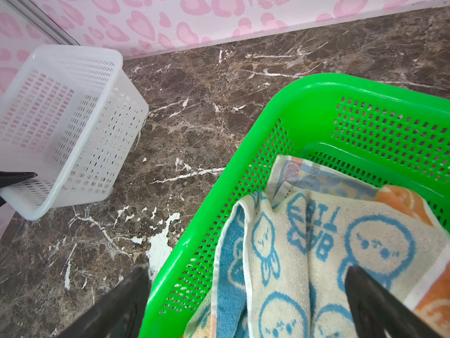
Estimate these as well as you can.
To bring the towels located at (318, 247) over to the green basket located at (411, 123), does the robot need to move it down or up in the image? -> up
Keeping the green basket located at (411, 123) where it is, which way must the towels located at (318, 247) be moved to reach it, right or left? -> right
